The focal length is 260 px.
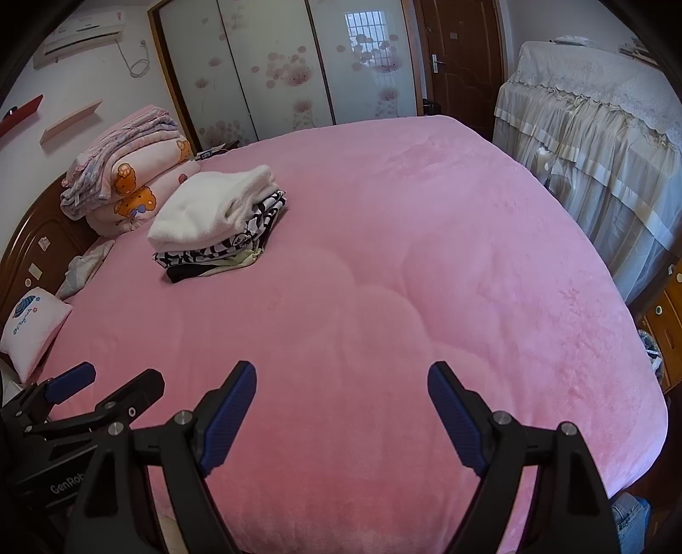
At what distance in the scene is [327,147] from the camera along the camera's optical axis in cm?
99.8

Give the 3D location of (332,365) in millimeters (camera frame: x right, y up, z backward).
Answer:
(-13, -96, -342)

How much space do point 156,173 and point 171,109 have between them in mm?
1400

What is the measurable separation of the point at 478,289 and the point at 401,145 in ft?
2.506

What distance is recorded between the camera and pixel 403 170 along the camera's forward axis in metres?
0.692

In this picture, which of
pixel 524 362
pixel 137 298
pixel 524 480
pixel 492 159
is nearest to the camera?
pixel 524 480

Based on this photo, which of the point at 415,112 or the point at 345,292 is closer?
the point at 345,292

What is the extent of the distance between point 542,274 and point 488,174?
40.9 centimetres

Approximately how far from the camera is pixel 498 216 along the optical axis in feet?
1.570

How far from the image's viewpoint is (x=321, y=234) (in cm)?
54.3

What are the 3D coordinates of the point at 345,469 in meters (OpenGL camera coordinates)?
(0.003, -0.202, -0.252)

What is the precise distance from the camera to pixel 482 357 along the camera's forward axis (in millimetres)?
299

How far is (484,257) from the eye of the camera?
40.3cm

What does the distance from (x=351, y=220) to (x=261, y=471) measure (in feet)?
1.636

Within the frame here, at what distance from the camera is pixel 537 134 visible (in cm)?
88.9

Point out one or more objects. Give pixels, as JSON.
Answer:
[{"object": "door", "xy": [460, 56]}, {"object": "wardrobe", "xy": [277, 64]}]

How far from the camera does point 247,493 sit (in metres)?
0.240

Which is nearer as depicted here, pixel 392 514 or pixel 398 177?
pixel 392 514
